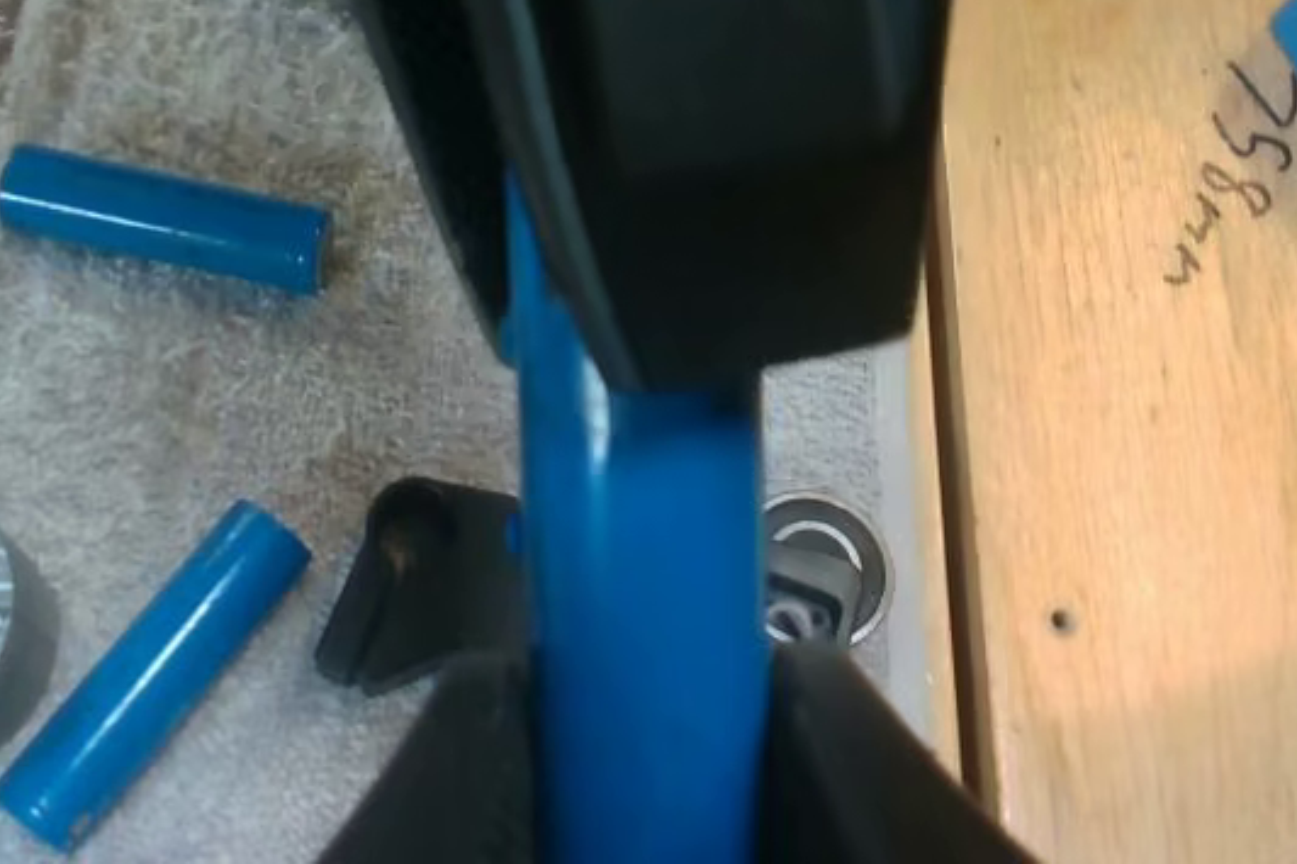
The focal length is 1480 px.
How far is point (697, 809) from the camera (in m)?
0.091
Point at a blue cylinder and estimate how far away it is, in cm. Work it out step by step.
Position in the image: (113, 724)
Endpoints: (116, 643), (192, 708)
Span in the image = sqrt((192 - 116)^2 + (708 - 643)^2) = 100 px
Physical span ≈ 1.7 cm
Depth = focal length * physical span / span in the image = 1480 * 1.7 / 100 = 25.2 cm
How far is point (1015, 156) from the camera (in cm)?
33.8
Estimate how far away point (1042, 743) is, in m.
0.283
